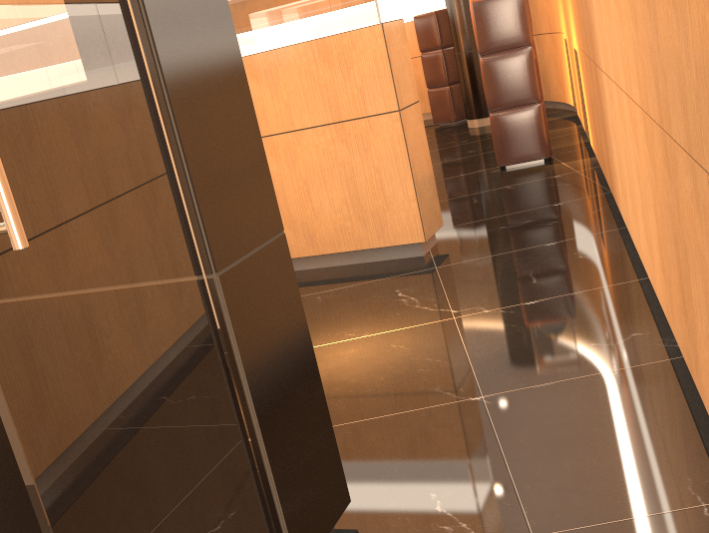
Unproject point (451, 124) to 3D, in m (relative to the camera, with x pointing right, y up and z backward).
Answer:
(1.32, 1.94, -12.25)

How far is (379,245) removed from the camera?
5.71 meters

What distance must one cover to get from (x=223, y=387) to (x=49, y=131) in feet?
2.70

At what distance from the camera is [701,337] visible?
2577mm

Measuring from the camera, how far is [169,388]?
74.0 inches

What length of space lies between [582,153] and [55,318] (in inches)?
275

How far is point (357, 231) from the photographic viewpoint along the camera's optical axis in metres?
5.73

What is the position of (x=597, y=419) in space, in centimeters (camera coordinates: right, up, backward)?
(83, -52, -302)

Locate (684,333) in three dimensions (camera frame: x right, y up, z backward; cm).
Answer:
(110, -23, -298)

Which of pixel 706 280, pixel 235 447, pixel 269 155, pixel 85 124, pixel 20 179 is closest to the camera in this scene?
pixel 20 179

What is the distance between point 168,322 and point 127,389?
254mm

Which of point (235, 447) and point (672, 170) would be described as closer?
point (235, 447)

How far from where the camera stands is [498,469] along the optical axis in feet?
9.31

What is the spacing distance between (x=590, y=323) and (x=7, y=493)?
8.13 feet

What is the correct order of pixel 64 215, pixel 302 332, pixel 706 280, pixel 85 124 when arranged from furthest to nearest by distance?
1. pixel 302 332
2. pixel 706 280
3. pixel 85 124
4. pixel 64 215

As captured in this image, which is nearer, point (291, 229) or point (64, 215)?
point (64, 215)

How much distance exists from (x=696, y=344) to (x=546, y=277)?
197 cm

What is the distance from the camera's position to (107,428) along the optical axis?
161 cm

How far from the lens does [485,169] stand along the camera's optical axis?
8262 millimetres

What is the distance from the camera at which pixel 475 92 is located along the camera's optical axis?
440 inches

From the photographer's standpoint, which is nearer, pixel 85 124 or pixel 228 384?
pixel 85 124

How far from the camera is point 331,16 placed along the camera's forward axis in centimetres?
536

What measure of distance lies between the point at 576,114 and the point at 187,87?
29.3 feet
